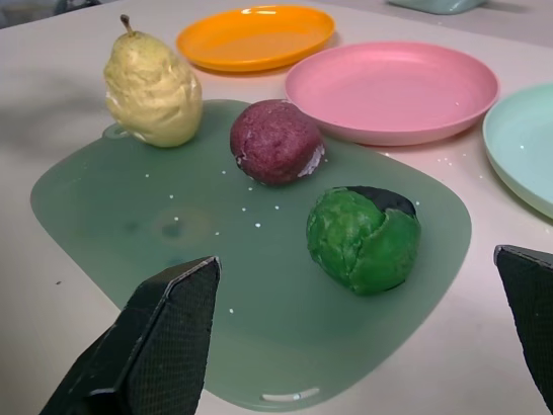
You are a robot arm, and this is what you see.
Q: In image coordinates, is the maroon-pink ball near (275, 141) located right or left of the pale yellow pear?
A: Right.
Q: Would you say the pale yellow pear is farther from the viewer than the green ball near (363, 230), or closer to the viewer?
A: Farther.
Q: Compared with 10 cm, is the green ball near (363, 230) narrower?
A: Yes.
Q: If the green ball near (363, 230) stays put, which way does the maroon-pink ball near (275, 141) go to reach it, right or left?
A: Right.
